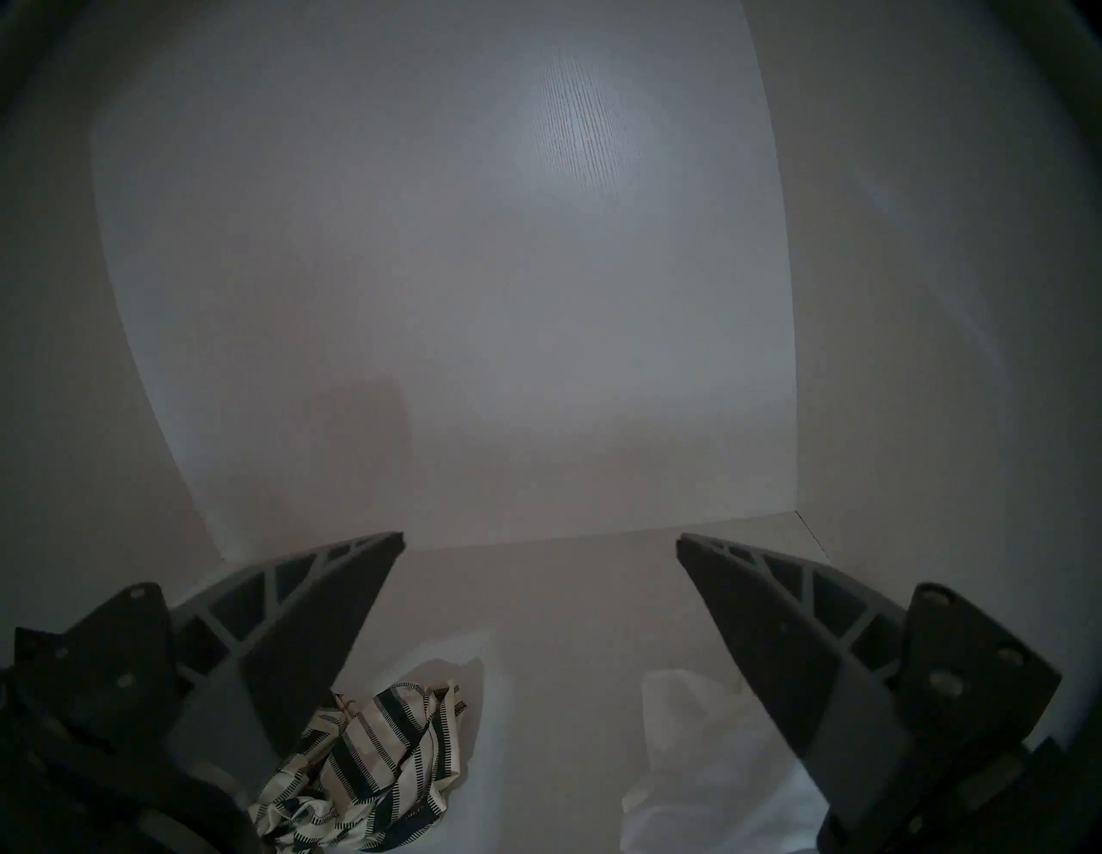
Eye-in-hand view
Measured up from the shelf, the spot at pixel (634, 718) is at zero centimetres.
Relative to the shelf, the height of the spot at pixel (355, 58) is sixty-two centimetres.
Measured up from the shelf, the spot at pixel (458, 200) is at forty-three centimetres.
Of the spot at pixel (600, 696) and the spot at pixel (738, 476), the spot at pixel (600, 696) is lower.
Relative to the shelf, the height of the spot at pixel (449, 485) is ten centimetres.
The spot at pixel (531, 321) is twenty-nine centimetres above the shelf.
